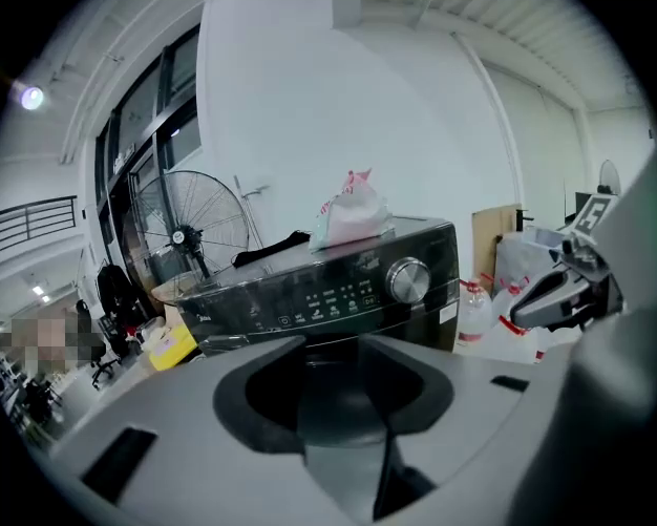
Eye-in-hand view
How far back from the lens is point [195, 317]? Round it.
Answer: 28 centimetres, roughly.
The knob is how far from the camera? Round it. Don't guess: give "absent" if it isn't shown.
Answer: Depth: 20 centimetres.
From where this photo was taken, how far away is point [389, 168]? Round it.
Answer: I'd estimate 82 centimetres.
